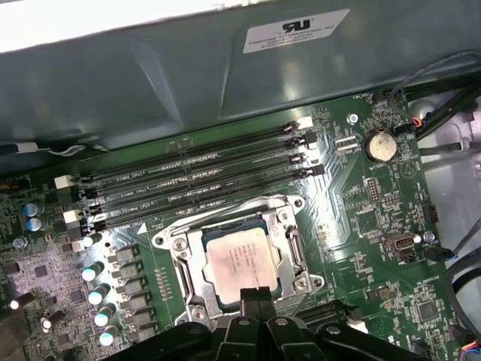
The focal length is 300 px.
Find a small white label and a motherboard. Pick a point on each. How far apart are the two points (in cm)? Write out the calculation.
Small white label: pixel (308, 28), depth ≈ 8.9 cm
Motherboard: pixel (129, 244), depth ≈ 18.9 cm
Offset in the image plane ≈ 12.4 cm
Depth offset = 18.9 - 8.9 = 10.0 cm
Straight-line distance = sqrt(offset in the image plane^2 + depth offset^2) = sqrt(12.4^2 + 10.0^2) = 15.9 cm
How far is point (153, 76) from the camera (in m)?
0.099
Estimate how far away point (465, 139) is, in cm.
22.7
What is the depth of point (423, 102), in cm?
22.8
